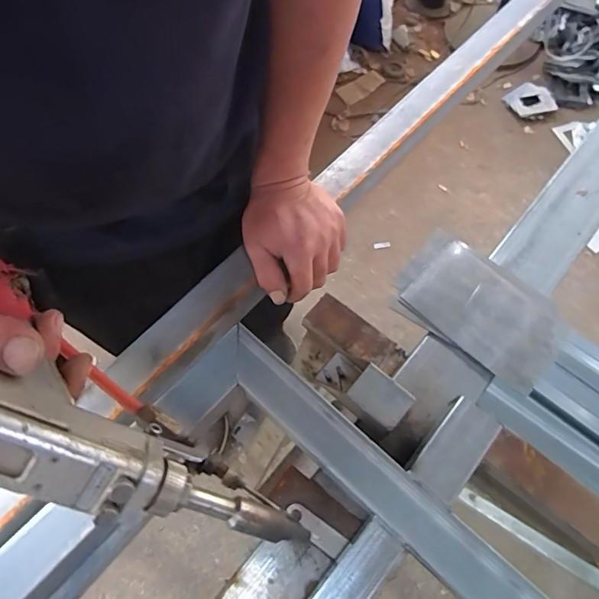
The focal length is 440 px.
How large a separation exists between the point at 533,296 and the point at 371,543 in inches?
12.11

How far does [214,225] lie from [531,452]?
0.448m

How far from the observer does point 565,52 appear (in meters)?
1.795

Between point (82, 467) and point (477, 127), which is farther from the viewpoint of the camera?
point (477, 127)

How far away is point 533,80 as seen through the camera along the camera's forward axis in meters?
1.824

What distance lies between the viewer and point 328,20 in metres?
0.339

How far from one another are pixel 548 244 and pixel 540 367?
16.6 cm

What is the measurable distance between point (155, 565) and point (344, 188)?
40.06 inches

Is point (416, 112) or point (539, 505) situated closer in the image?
point (539, 505)

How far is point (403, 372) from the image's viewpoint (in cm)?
44.8

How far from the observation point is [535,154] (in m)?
1.631

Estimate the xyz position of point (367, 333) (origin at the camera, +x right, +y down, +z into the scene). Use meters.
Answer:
(0.084, 0.042, 0.546)

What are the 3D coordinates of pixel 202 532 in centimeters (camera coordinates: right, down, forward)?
(-25.4, 60.7, 115.8)

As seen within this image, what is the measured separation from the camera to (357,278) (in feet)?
4.610

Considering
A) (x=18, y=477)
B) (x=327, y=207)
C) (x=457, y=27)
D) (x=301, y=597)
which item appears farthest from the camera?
(x=457, y=27)

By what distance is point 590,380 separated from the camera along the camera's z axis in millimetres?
1160

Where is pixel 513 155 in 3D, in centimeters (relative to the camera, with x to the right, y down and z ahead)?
(78.8, -53.1, 163.6)

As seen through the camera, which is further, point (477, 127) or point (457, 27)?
point (457, 27)

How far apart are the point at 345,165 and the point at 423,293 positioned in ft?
0.573

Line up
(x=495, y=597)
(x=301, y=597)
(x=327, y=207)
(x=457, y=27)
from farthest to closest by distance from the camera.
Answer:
(x=457, y=27) → (x=327, y=207) → (x=301, y=597) → (x=495, y=597)

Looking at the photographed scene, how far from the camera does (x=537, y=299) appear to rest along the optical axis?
47.4 centimetres

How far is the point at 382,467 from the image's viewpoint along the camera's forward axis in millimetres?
352

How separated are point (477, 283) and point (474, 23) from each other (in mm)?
1843
